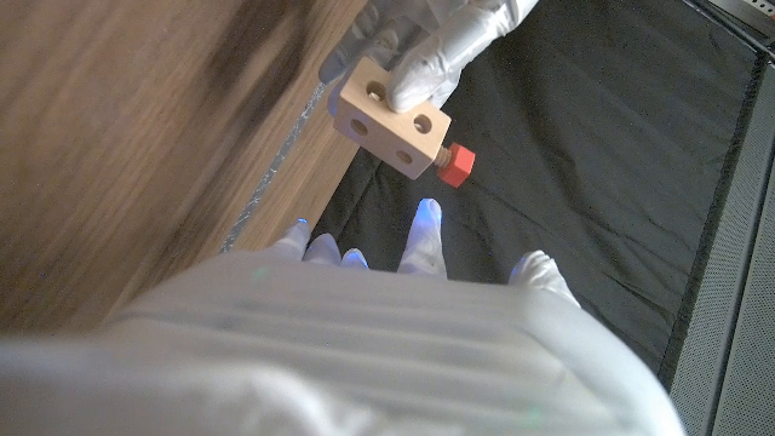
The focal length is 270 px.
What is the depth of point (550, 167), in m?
0.643
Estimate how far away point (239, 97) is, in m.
0.199
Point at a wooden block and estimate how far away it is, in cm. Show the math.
Pixel: (402, 137)
Edge pixels: (342, 87), (437, 152)
Span in pixels = √((437 − 342)² + (152 − 87)²) = 115 px
Actual span ≈ 6.4 cm
Depth = focal length × actual span / span in pixels = 270 × 6.4 / 115 = 15.0 cm
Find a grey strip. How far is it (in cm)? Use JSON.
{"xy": [294, 133], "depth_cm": 29.8}
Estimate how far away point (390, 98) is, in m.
0.153
